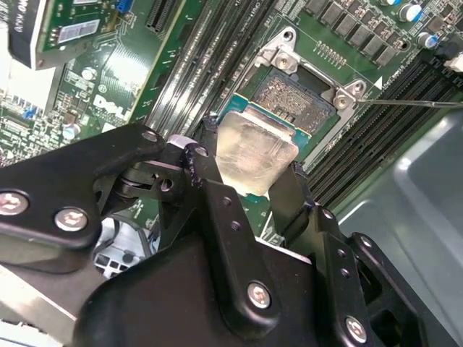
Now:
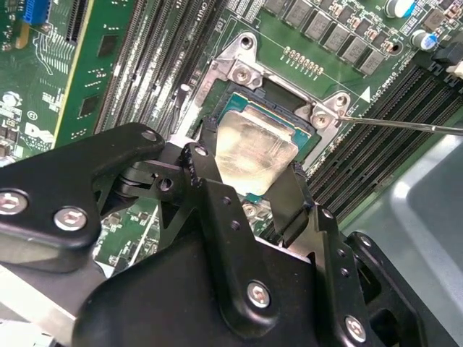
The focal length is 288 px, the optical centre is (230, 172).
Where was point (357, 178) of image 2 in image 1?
[367, 154]
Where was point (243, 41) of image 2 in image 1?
[285, 35]
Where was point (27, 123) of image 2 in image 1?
[97, 95]
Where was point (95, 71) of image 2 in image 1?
[170, 52]
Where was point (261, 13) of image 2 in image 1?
[301, 13]
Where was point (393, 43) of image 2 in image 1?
[403, 42]
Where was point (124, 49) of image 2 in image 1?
[190, 36]
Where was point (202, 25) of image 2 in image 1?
[255, 20]
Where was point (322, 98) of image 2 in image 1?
[343, 84]
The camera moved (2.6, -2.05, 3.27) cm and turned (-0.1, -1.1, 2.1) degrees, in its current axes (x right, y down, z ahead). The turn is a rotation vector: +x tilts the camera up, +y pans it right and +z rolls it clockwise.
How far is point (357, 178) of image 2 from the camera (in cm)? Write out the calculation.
Match in image 1: (367, 154)
Lens distortion: small
Without the rotation = (367, 154) rotated by (0.1, 1.1, -2.1) degrees = (373, 148)
Disparity in y = 148 − 178 = -30 px
Pixels from centre = 148 − 172 = -24 px
Depth = (focal length × move down − pixels from centre × move ahead) ÷ disparity = (288 × (-2.05) − (-24) × 3.27) ÷ (-30) = (-590.4 − (-78.48)) ÷ (-30) = -511.92 ÷ (-30) = 17.1 cm
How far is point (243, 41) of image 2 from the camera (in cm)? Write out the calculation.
Match in image 1: (285, 35)
Lens distortion: small
Without the rotation = (285, 35) rotated by (0.1, 1.1, -2.1) degrees = (286, 32)
Disparity in x = 286 − 243 = 43 px
Pixels from centre = 286 − 230 = 56 px
Depth = (focal length × move right − pixels from centre × move ahead) ÷ disparity = (288 × 2.6 − 56 × 3.27) ÷ 43 = (748.8 − 183.12) ÷ 43 = 565.68 ÷ 43 = 13.2 cm
